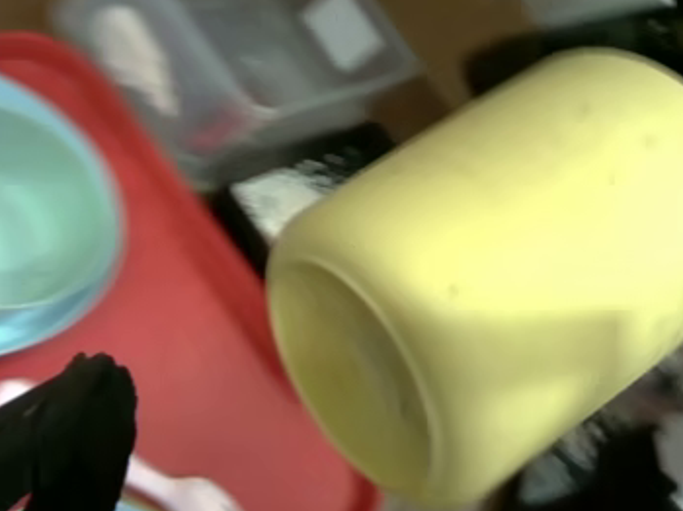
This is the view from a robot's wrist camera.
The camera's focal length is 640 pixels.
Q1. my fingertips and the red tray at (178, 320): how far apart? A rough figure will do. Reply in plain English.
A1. The separation between the fingertips and the red tray at (178, 320) measures 14 in.

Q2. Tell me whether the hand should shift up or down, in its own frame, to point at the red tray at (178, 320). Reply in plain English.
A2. In the end effector's frame, pointing straight at the red tray at (178, 320) requires the gripper to move down.

